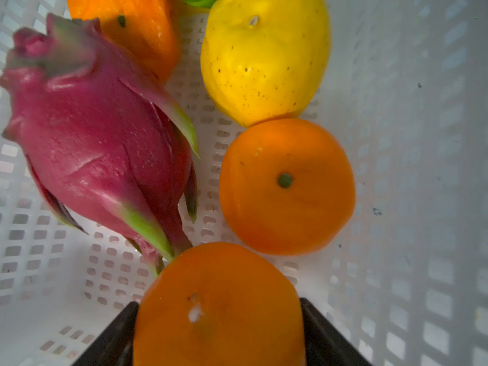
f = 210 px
Input: which direction should the gripper slide sideways so it gets farther from the dragon fruit at pixel [102, 132]?
Output: right
Input: With the orange fruit at pixel [220, 309] as the goal, is the required motion of the dragon fruit at pixel [102, 132] to the left or to the right in the image?
Output: right
Input: The bumpy yellow-green fruit at pixel [265, 47] doesn't move. Which way, right or left, does the dragon fruit at pixel [102, 132] need to travel in the image to reach it?
Output: right
Input: Toward the orange fruit at pixel [220, 309] in the image: is the dragon fruit at pixel [102, 132] moved up or down?
Output: down
Input: which way does the orange fruit at pixel [220, 309] move in the image to get to the bumpy yellow-green fruit at pixel [265, 47], up or down?
Output: up
